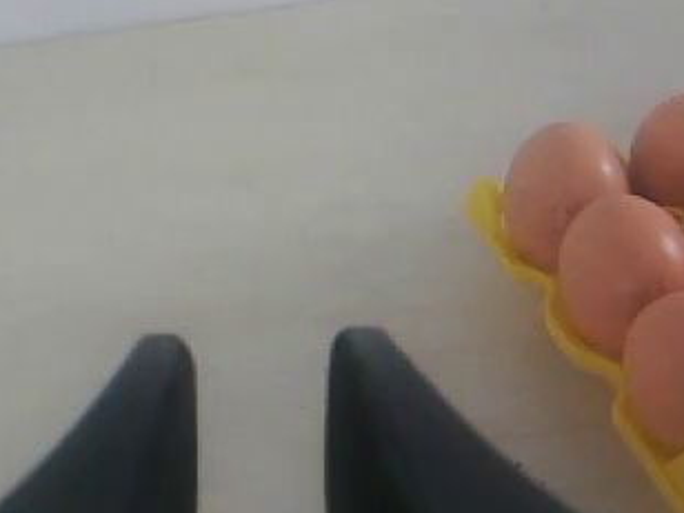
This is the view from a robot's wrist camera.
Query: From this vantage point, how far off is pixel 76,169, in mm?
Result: It's 539 mm away.
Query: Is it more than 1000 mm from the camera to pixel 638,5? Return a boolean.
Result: false
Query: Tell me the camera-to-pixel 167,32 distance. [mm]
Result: Around 671 mm.
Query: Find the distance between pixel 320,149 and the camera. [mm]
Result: It's about 525 mm away.
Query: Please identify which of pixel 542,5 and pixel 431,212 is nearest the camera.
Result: Pixel 431,212 is closest.
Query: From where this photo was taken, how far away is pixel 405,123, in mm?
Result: 537 mm from the camera.
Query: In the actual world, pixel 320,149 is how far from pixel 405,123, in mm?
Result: approx 45 mm
